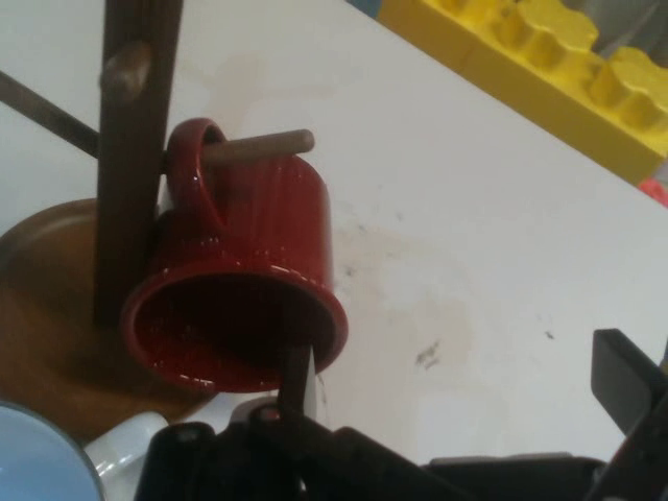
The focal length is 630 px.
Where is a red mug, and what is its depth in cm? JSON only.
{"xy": [246, 261], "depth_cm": 25.4}
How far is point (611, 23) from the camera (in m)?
1.12
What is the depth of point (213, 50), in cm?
54.0
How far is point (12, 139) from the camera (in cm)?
41.4
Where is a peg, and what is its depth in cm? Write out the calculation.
Position in the image: (262, 146)
Endpoints: (202, 156), (313, 139)
Span in the image = √((313 − 202)² + (156 − 139)²) = 112 px
True span ≈ 4.6 cm
Distance from the camera = focal length × true span / span in the image = 630 × 4.6 / 112 = 25.9 cm
